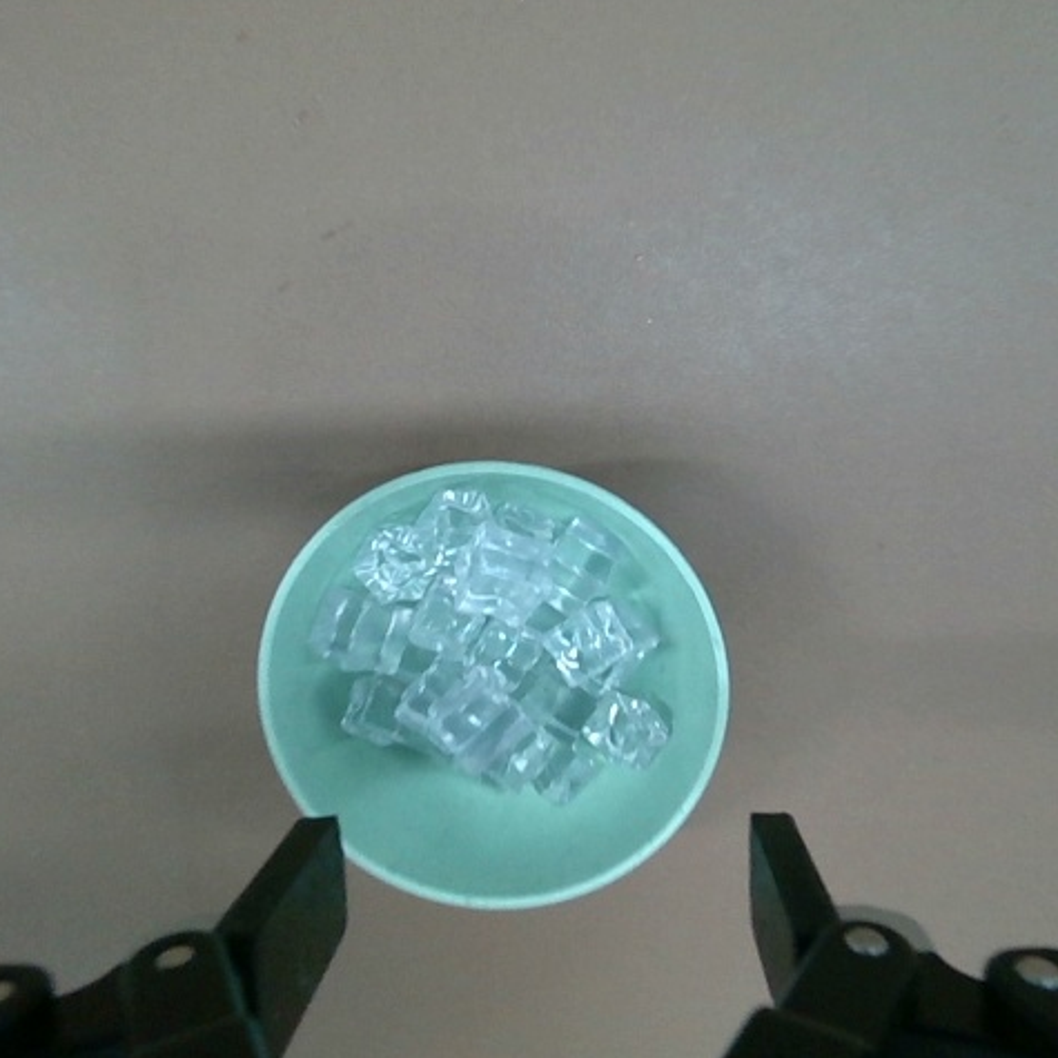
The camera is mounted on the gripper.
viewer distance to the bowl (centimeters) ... 28.2
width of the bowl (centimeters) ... 13.6
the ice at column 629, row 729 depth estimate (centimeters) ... 27.8
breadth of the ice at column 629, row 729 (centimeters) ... 2.4
